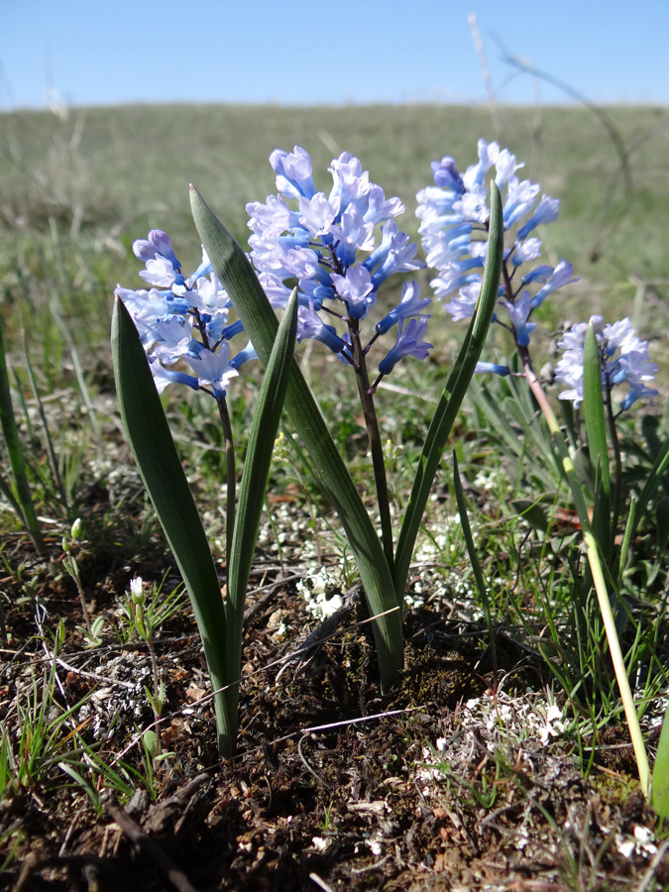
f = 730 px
(1) Is the flower cluster @ (334, 255) more than 0.08 m wide, edge to edge? True or false?
Solution: false
(2) Where along the depth axis is the flower cluster @ (334, 255), counting from the camera?
Solution: 0.147 m
(3) Give me the depth of the flower stem @ (597, 572).
Solution: 0.156 m
(4) Actual length of the flower cluster @ (334, 255), please.
Solution: 0.048 m
